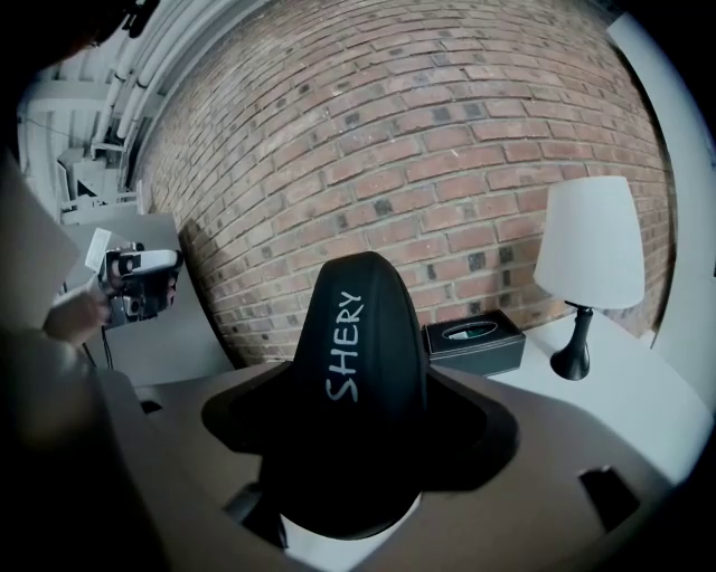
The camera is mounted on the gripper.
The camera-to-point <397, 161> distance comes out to thirty-three centimetres.
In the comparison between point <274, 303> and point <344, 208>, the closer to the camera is point <344, 208>.
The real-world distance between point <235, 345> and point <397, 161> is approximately ninety-nine centimetres.
